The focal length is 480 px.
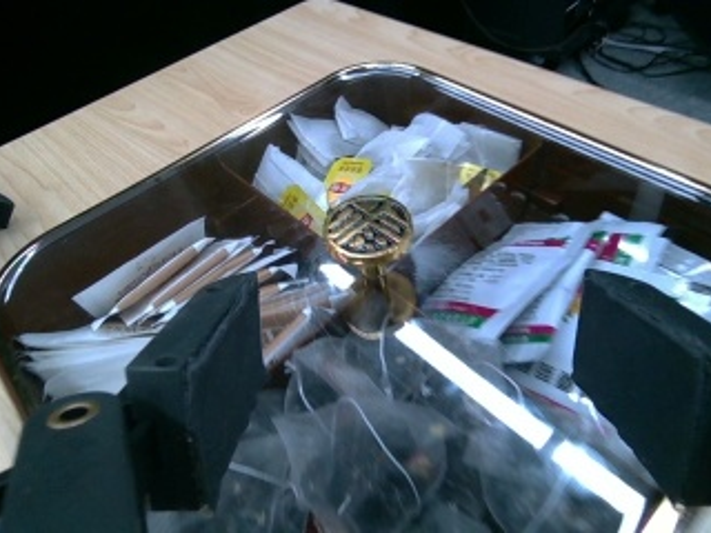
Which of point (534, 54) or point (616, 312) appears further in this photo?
point (534, 54)

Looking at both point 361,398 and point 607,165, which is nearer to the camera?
point 361,398

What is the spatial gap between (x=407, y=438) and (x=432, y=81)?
211mm

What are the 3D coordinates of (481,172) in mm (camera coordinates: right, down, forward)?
(63, -48, 240)

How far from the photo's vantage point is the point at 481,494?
0.468ft

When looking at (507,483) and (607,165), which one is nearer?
(507,483)

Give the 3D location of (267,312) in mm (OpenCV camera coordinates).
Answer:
(-35, 18, 195)

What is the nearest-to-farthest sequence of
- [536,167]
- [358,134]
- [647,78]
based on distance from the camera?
1. [536,167]
2. [358,134]
3. [647,78]

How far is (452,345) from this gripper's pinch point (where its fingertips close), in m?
0.065

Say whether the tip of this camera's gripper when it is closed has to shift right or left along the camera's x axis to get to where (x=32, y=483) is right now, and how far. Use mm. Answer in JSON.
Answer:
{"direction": "left", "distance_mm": 48}

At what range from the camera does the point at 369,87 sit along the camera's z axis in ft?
0.983

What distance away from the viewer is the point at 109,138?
1.267ft

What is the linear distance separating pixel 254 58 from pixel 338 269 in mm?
322

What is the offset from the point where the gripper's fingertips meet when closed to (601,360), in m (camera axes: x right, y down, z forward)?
(0.033, 0.012, -0.021)

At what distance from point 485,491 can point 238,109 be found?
34.4cm

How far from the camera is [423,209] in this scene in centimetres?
22.9

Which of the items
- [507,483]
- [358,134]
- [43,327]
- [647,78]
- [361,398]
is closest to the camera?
[507,483]

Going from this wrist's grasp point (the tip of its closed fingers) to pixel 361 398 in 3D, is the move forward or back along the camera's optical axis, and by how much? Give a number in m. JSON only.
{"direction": "forward", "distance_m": 0.054}

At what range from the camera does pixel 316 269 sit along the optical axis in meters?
0.218

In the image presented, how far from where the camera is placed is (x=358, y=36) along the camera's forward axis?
0.456 metres

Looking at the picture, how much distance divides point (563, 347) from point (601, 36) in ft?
5.750

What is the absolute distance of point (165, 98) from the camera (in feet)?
1.370

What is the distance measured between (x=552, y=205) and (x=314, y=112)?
147 mm

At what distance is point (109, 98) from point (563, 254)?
40.3 centimetres

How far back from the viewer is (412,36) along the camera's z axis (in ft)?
1.464

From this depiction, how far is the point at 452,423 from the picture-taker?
155 mm

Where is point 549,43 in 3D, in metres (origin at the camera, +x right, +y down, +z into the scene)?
(0.589, -0.676, 1.428)
